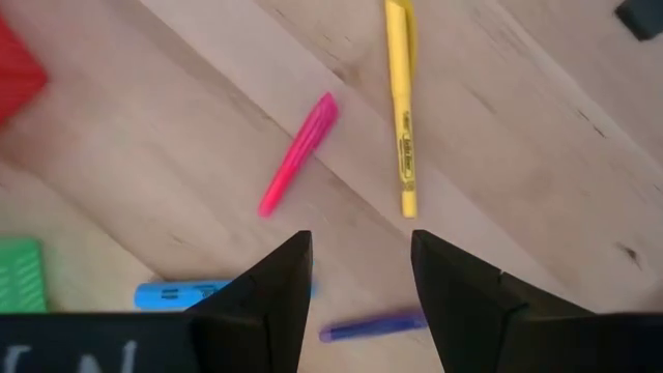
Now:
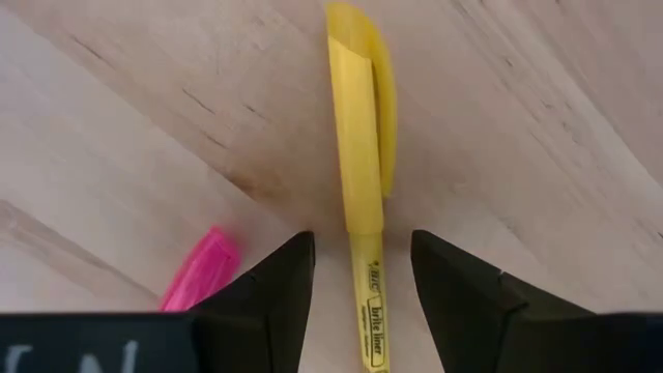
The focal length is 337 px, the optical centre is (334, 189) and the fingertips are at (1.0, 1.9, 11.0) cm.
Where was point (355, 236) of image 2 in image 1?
[396, 96]
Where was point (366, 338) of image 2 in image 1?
[401, 159]
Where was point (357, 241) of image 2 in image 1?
[397, 98]
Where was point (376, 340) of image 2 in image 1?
[407, 160]
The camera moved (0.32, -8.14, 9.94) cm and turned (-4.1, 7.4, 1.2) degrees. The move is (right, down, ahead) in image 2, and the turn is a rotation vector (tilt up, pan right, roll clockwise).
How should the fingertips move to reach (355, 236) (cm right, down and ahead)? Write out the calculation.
In image 1: (396, 96)
Lens distortion: small
Without the rotation = (396, 96) rotated by (4.1, -7.4, -1.2) degrees = (350, 70)
Disparity in y = 70 - 236 = -166 px
Pixels from centre = 70 - 189 = -119 px
Depth = (focal length * move down - pixels from centre * move ahead) / disparity = (337 * (-8.14) - (-119) * 9.94) / (-166) = (-2743.18 - (-1182.86)) / (-166) = -1560.32 / (-166) = 9.4 cm
Right of the camera = (x - centre x) * depth / focal length = (355 - 334) * 9.4 / 337 = 0.6 cm
Down from the camera = (y - centre y) * depth / focal length = (236 - 189) * 9.4 / 337 = 1.3 cm
From the fingertips = (right, down, depth) - fingertips = (0.6, 1.3, 9.4) - (1.0, 1.9, 11.0) = (-0.4, -0.6, -1.6) cm
Between the fingers? maybe
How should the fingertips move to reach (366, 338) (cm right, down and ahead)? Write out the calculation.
In image 1: (401, 159)
Lens distortion: small
Without the rotation = (401, 159) rotated by (4.1, -7.4, -1.2) degrees = (356, 134)
Disparity in y = 134 - 338 = -204 px
Pixels from centre = 134 - 189 = -55 px
Depth = (focal length * move down - pixels from centre * move ahead) / disparity = (337 * (-8.14) - (-55) * 9.94) / (-204) = (-2743.18 - (-546.7)) / (-204) = -2196.48 / (-204) = 10.8 cm
Right of the camera = (x - centre x) * depth / focal length = (366 - 334) * 10.8 / 337 = 1.0 cm
Down from the camera = (y - centre y) * depth / focal length = (338 - 189) * 10.8 / 337 = 4.8 cm
From the fingertips = (right, down, depth) - fingertips = (1.0, 4.8, 10.8) - (1.0, 1.9, 11.0) = (0.0, 2.9, -0.2) cm
Between the fingers? no
